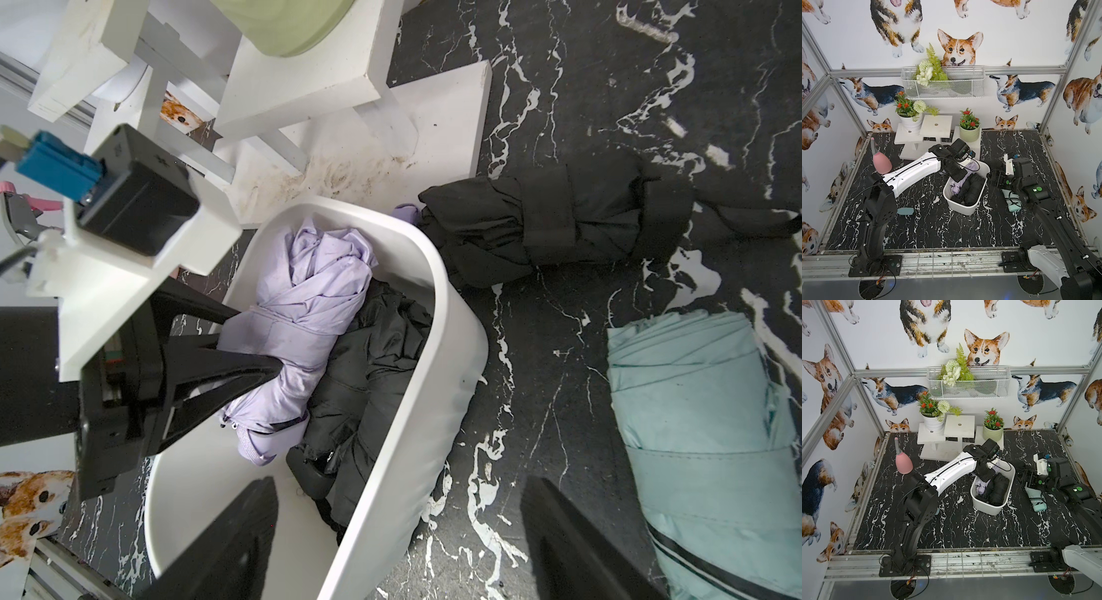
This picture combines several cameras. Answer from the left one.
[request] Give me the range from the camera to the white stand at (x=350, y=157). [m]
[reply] about 0.397 m
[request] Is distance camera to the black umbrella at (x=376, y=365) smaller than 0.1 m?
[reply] no
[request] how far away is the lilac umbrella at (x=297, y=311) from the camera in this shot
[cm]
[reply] about 23.0 cm
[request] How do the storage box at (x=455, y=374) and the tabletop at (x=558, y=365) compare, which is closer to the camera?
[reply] the storage box
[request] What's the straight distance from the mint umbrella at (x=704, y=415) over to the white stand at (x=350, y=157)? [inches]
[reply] about 14.8 in
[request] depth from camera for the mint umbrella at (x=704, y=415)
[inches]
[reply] about 6.4 in
